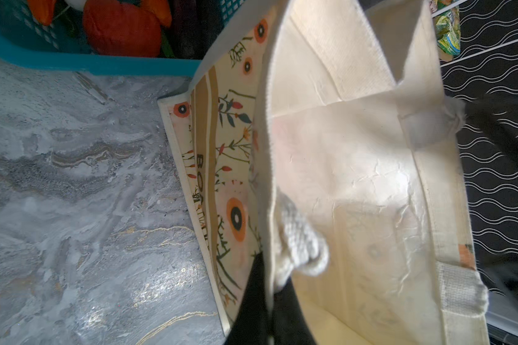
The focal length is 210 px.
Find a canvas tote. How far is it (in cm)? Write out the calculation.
Pixel: (354, 153)
Edges: (182, 186), (456, 148)
Span in the image = √((456 - 182)² + (186 - 148)²) = 277 px
Physical span ≈ 33.0 cm
Depth = focal length · physical span / span in the image = 210 · 33.0 / 277 = 25.0 cm
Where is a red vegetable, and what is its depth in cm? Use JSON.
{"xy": [122, 29], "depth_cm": 22.1}
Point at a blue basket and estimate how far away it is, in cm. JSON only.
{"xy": [34, 43], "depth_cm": 18.5}
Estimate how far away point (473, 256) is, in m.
0.188
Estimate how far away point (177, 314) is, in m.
0.296
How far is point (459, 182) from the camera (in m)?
0.191
